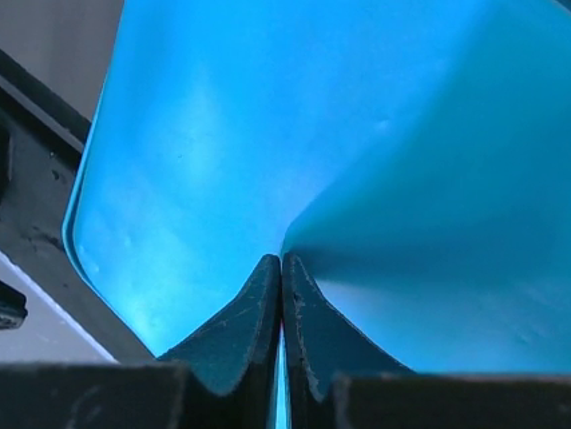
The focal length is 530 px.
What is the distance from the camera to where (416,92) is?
0.113 metres

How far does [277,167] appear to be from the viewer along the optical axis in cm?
13.7

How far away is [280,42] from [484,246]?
0.068 m

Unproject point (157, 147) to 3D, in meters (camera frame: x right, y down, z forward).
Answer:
(-0.038, -0.020, 0.155)

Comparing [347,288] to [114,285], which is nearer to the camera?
[347,288]

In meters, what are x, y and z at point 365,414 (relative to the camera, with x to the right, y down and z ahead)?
(0.005, 0.012, 0.032)

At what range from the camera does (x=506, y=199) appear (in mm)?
115

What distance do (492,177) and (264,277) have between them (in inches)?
2.19

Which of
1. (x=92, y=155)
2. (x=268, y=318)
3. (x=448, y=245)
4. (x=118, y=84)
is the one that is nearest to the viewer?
(x=268, y=318)

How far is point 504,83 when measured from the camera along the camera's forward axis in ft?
0.343

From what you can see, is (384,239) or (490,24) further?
(384,239)

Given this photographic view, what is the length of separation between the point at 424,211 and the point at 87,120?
0.739 feet

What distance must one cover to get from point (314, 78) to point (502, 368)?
0.088 m

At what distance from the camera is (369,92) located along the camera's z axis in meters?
0.117

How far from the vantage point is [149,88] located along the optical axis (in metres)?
0.146

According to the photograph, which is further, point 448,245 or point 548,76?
point 448,245

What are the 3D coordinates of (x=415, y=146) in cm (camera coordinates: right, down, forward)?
(2.9, -1.5, 11.8)

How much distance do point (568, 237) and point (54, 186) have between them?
0.282 meters

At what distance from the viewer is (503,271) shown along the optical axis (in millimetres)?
122

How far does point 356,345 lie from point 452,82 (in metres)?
0.059

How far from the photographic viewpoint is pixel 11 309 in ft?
0.739

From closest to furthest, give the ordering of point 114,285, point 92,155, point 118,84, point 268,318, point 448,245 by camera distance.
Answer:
point 268,318 < point 448,245 < point 118,84 < point 92,155 < point 114,285

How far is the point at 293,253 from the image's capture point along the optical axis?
14.2 centimetres
